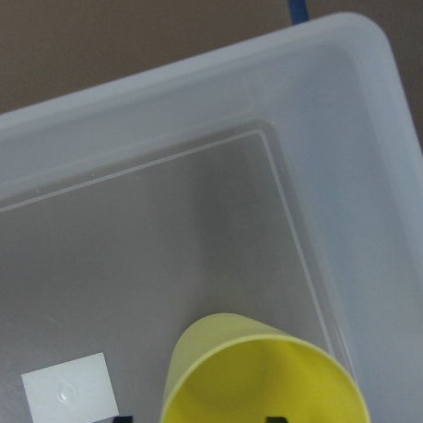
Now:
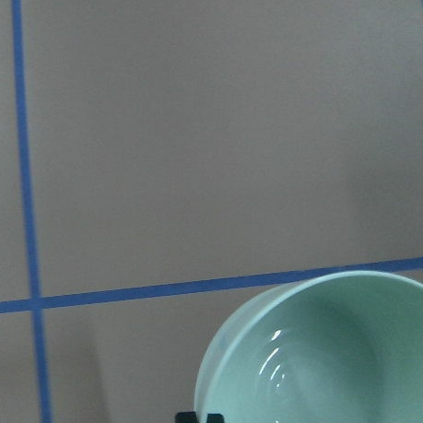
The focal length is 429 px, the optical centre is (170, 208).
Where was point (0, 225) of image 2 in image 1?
out of view
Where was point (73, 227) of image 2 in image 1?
out of view
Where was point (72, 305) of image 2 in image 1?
out of view
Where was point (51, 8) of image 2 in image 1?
out of view
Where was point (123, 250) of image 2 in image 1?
out of view
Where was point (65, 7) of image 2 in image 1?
out of view
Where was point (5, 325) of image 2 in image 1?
[22, 15]
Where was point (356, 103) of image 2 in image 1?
out of view
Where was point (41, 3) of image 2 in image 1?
out of view
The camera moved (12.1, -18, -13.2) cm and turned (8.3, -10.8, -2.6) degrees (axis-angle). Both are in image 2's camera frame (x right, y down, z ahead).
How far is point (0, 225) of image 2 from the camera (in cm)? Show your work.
Same point in image 1: out of view, so can't triangulate
Depth by eye ≈ 40.8 cm
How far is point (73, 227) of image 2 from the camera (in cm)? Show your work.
Same point in image 1: out of view, so can't triangulate
Depth by eye ≈ 39.9 cm
